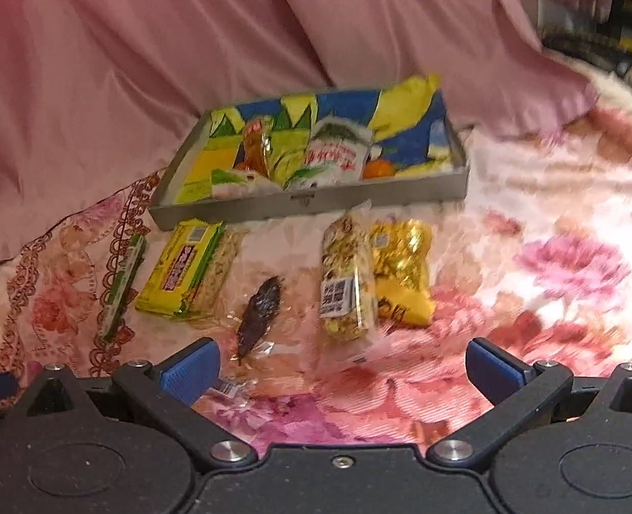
Range to the spot at pixel (87, 127)? -> I'd estimate 53.7 centimeters.
please estimate depth for the spot at pixel (601, 272) -> The camera is 27.5 centimeters from the spot at pixel (601, 272).
Which has the lower depth value, the spot at pixel (477, 84) or the spot at pixel (514, 150)? -> The closer one is the spot at pixel (514, 150).
So how far away from us is the spot at pixel (38, 387) in this picture? -> About 6.7 centimeters.
Which is closest to the camera between the spot at pixel (133, 409) and the spot at pixel (232, 199)? -> Closer: the spot at pixel (133, 409)
